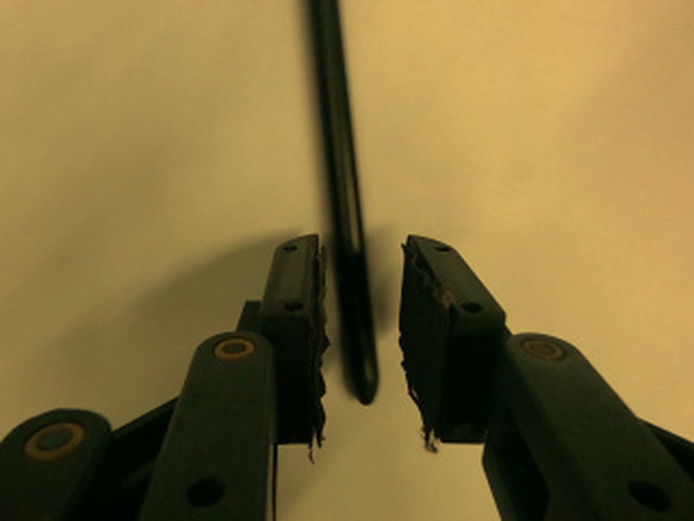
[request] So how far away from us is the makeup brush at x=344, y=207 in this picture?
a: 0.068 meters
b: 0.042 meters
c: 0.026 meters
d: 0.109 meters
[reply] d
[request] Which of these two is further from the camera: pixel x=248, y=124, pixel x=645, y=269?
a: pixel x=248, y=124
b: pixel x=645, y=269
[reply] b
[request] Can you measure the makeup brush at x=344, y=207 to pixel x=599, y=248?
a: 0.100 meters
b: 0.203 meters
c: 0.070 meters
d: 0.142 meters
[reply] c
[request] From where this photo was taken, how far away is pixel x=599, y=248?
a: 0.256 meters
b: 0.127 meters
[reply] b
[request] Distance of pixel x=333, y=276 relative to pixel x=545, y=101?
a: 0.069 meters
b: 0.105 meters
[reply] a
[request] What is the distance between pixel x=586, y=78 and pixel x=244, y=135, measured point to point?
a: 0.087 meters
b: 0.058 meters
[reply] a
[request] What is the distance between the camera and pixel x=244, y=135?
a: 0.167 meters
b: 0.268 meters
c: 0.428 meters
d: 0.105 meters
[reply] d
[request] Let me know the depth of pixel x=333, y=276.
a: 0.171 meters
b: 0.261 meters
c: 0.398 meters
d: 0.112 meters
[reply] d
